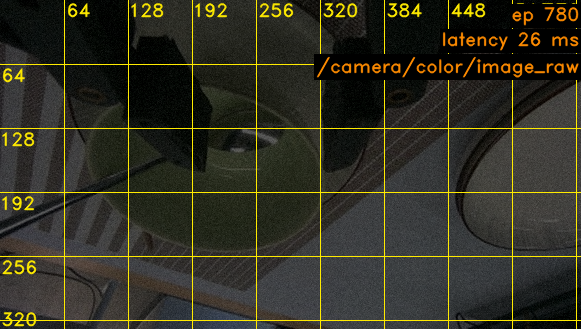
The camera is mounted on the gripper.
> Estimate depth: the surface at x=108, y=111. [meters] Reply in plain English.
The surface at x=108, y=111 has a depth from the camera of 0.124 m.
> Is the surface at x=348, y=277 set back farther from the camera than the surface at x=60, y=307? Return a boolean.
false
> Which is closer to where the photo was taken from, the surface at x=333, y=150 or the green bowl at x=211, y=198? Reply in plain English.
Between the surface at x=333, y=150 and the green bowl at x=211, y=198, the one more in the foreground is the surface at x=333, y=150.
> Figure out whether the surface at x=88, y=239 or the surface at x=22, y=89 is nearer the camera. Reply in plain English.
Of the surface at x=22, y=89 and the surface at x=88, y=239, the shallower in depth is the surface at x=22, y=89.
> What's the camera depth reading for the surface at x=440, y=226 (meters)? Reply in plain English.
Looking through the camera, the surface at x=440, y=226 is about 0.300 m away.
